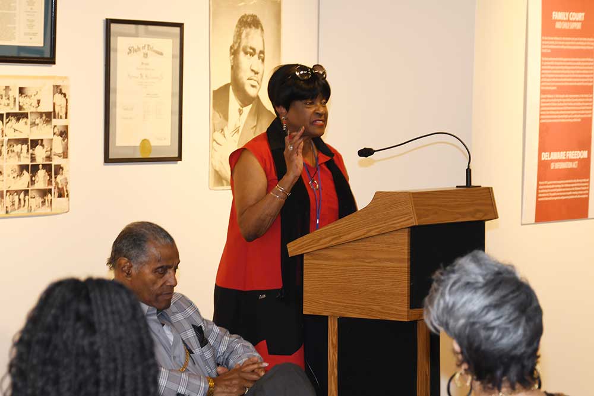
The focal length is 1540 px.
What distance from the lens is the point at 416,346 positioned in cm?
601

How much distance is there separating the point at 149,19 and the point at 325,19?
1.41 m

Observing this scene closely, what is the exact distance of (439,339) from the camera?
6.23 metres

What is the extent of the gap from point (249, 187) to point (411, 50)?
312cm

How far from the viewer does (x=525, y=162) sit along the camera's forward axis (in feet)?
31.7

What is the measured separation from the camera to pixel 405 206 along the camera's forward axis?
5.34m

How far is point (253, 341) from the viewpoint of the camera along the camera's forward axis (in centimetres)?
635

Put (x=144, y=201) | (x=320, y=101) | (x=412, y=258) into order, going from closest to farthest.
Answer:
(x=412, y=258) < (x=320, y=101) < (x=144, y=201)

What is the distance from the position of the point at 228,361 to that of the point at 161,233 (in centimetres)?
73

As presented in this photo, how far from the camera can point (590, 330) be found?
1026 cm

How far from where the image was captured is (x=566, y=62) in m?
9.80

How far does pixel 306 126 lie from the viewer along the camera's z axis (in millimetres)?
6385

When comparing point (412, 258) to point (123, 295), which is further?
point (412, 258)

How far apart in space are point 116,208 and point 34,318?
5.07 metres

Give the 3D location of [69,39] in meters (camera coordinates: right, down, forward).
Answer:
(-1.08, -0.75, 7.26)

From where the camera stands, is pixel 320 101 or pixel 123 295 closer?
pixel 123 295

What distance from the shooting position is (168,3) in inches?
308

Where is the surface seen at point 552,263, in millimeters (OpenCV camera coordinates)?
(1663, 423, 9990)

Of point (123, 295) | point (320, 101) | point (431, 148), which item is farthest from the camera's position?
point (431, 148)

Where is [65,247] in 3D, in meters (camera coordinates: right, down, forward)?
(-1.11, 0.24, 7.38)

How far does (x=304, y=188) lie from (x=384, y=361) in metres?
0.80

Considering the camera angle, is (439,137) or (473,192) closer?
(473,192)

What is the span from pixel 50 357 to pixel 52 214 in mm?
4812
